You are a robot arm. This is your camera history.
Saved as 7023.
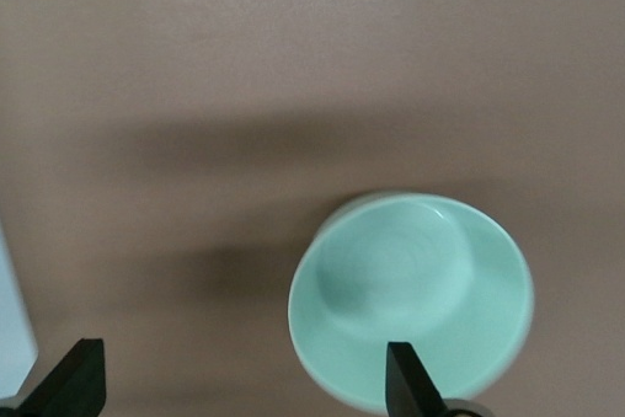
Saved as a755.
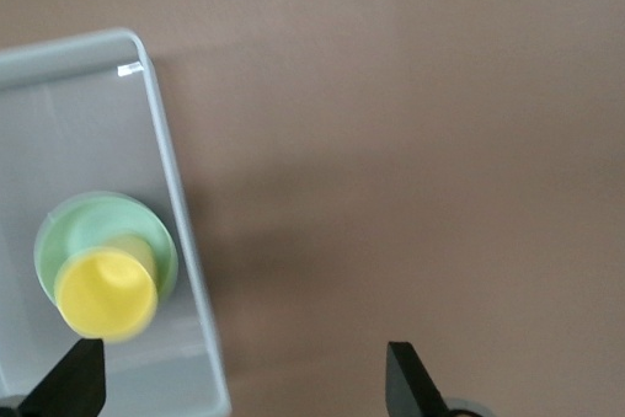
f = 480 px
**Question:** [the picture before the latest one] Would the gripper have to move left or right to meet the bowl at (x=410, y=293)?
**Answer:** right

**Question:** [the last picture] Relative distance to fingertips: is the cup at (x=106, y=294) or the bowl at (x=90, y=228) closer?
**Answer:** the cup

